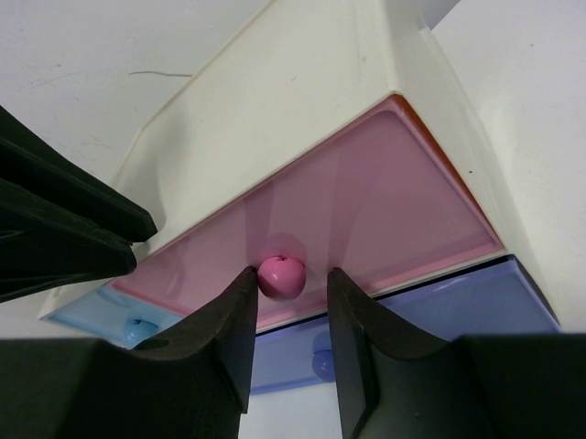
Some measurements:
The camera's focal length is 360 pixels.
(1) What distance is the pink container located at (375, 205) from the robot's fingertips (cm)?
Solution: Approx. 5.4 centimetres
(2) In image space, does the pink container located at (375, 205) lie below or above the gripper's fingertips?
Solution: Above
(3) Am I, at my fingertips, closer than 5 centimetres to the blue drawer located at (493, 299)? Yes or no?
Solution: No
